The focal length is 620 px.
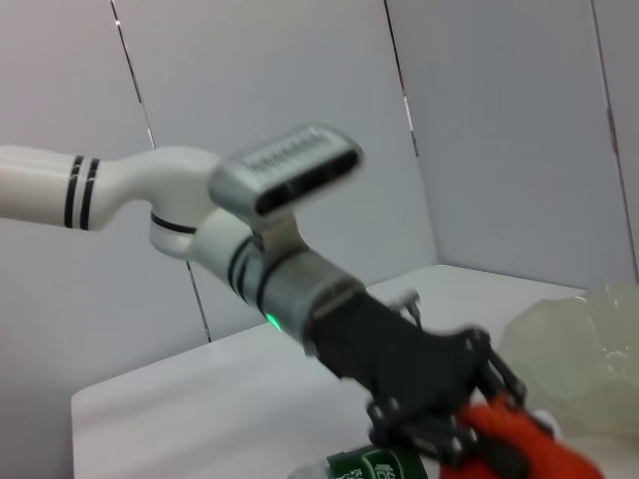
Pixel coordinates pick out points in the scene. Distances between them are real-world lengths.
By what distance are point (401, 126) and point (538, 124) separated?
0.942 feet

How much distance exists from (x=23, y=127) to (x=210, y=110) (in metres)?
0.243

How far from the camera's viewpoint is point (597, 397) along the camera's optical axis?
0.425 m

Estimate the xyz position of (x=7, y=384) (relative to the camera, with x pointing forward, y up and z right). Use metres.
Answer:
(0.840, -0.192, -0.413)

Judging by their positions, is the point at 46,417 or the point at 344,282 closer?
the point at 344,282

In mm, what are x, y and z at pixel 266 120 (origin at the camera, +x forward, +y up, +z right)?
(927, 176, -79)

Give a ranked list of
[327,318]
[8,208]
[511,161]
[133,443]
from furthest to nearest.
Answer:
[511,161], [133,443], [8,208], [327,318]

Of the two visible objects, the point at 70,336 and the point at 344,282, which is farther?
the point at 70,336

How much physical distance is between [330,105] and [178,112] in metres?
0.230

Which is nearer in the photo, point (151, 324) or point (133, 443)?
point (133, 443)

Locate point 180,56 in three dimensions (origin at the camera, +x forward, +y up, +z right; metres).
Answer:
(0.872, 0.254, -0.192)

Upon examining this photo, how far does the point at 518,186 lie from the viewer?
0.824 meters

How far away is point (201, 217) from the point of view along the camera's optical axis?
1.738 feet

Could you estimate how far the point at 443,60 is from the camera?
2.893 ft

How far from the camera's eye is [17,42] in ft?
2.628

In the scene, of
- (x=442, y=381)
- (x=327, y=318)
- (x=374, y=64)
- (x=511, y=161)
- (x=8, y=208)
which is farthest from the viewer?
(x=374, y=64)

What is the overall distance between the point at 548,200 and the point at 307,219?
36.0 centimetres

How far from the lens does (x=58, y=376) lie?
863mm

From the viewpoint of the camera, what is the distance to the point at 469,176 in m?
0.912

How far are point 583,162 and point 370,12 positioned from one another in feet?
1.390

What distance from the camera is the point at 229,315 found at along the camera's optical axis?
952 millimetres

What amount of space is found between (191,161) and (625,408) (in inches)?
14.70

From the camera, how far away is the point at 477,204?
92.0 cm
